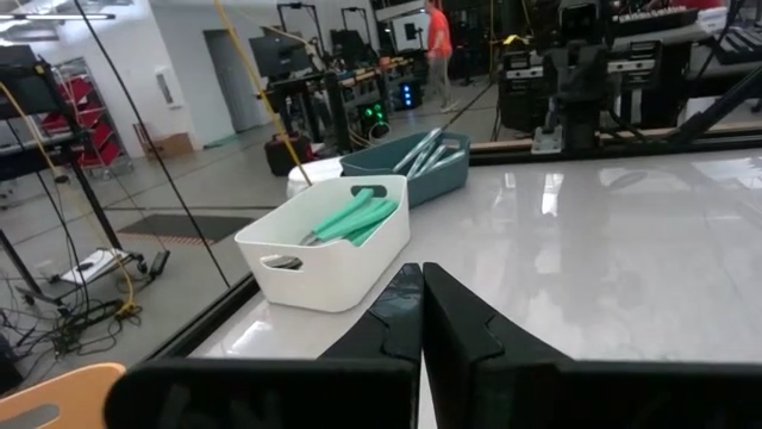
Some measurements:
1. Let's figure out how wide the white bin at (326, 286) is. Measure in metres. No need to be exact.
Somewhere near 0.20 metres.
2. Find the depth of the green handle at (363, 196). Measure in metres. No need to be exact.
Roughly 0.52 metres from the viewpoint.
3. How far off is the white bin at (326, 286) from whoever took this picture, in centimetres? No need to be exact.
38 centimetres, roughly.
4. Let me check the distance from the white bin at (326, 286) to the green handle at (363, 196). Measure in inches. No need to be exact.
It comes to 7 inches.
